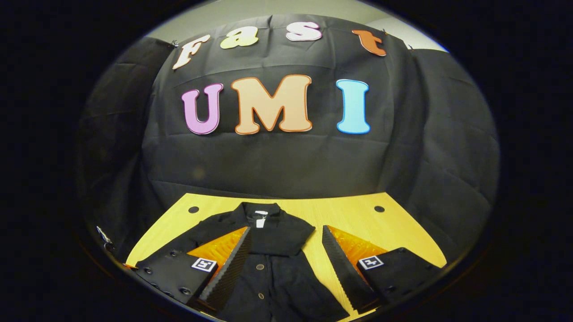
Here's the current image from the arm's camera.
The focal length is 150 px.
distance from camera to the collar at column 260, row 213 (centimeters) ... 53
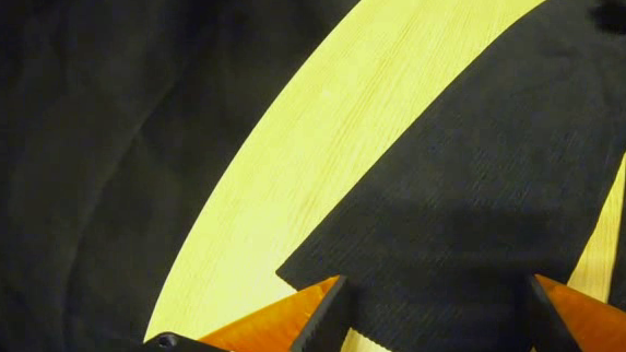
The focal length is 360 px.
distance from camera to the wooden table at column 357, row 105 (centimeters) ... 22
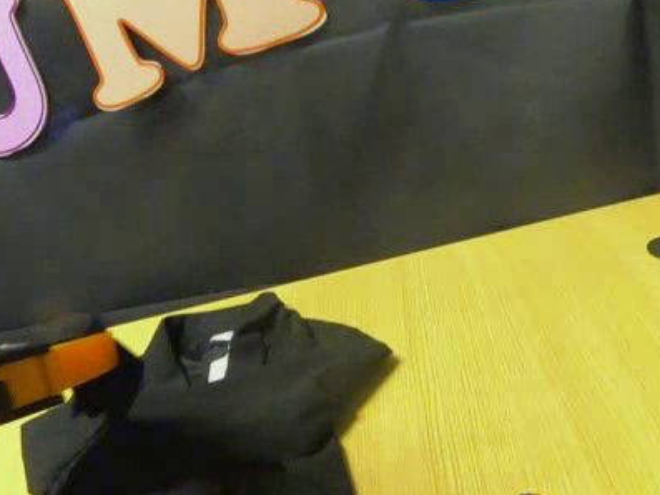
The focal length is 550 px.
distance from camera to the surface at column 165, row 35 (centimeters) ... 68
